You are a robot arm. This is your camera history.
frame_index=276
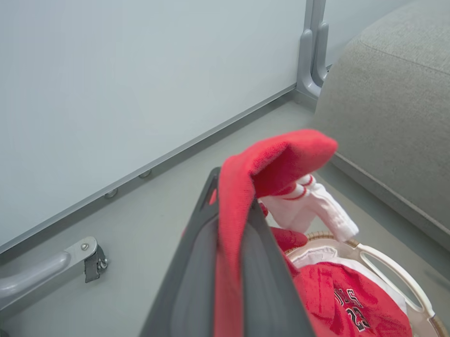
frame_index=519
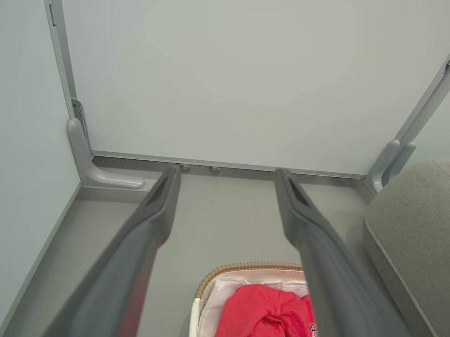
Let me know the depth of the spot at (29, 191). 0.381 meters
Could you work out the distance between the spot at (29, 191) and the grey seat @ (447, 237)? 0.740 meters
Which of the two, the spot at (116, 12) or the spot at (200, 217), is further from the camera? the spot at (200, 217)
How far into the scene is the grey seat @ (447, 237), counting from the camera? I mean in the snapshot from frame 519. 0.420 meters
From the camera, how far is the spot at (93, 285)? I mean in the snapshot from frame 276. 0.508 meters
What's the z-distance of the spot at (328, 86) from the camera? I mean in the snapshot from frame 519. 0.632 meters
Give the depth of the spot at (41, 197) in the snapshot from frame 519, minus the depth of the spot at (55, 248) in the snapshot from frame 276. -0.156 meters
